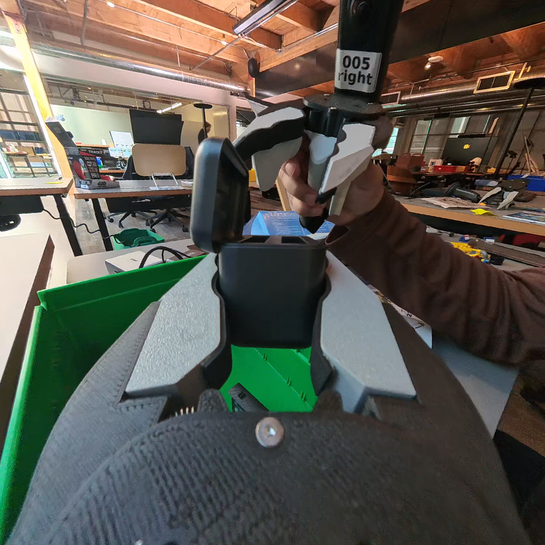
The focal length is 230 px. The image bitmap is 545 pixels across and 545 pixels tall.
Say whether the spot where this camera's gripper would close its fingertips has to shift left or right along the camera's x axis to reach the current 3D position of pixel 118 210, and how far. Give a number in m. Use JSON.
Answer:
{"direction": "left", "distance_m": 1.038}

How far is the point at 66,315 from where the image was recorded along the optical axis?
0.842ft

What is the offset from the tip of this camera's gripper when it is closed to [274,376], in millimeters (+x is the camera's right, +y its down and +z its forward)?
(3, 141, 126)

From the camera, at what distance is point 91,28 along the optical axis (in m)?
4.726

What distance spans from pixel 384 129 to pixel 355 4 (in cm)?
9.1

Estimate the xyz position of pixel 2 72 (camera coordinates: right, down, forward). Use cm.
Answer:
(-525.8, -389.9, 445.1)

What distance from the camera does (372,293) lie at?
3.75 inches

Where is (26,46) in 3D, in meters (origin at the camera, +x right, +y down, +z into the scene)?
(-4.281, -3.940, 3.980)

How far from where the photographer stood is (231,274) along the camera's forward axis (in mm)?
95

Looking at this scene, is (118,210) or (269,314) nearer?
(269,314)

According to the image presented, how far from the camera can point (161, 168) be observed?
1672 millimetres

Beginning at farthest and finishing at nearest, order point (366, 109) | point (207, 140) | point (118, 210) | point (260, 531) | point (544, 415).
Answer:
1. point (118, 210)
2. point (544, 415)
3. point (366, 109)
4. point (207, 140)
5. point (260, 531)

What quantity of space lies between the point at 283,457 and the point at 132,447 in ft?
0.103

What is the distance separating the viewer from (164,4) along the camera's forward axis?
399.2 cm

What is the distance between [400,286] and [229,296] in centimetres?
28.4

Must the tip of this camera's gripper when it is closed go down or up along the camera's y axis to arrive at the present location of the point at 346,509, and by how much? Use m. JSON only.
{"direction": "down", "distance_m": 0.056}

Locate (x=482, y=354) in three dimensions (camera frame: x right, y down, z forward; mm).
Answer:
(285, 111, 310)

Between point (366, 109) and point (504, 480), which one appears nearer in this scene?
point (504, 480)

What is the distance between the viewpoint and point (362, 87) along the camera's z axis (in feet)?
0.690

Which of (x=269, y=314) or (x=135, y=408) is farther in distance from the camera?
(x=269, y=314)

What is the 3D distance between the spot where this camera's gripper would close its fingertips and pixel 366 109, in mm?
152

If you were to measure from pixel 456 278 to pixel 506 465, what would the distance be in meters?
0.237

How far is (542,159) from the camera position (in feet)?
16.059

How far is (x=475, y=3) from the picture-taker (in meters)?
2.906

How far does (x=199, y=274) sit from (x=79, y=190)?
1865 millimetres

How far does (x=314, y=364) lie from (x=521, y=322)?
0.354 meters

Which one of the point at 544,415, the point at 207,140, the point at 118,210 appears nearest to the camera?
the point at 207,140
